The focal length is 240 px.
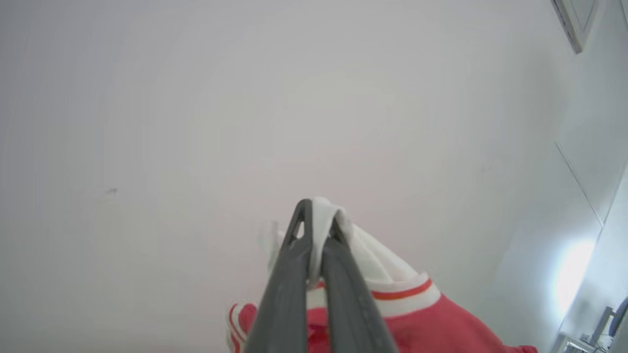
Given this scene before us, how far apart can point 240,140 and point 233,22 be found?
0.13 meters

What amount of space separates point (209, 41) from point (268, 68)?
68 millimetres

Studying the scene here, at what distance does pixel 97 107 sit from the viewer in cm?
23.5

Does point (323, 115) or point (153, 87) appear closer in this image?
point (153, 87)

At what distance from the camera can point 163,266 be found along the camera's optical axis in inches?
11.19

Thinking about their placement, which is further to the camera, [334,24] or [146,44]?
[334,24]

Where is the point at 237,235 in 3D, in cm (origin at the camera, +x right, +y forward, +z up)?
(-10.1, 31.6, -6.4)

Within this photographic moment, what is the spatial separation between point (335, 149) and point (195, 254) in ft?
0.76

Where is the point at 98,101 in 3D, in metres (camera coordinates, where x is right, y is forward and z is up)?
(-0.219, 0.234, 0.087)

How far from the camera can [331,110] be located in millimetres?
331

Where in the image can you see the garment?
[427, 319]

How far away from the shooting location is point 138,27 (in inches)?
9.35

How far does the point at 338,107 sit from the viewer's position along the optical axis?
335 mm

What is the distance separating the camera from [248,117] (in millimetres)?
292

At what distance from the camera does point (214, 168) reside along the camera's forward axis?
0.29 m

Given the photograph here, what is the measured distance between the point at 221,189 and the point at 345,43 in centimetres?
26.4

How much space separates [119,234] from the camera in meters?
0.26
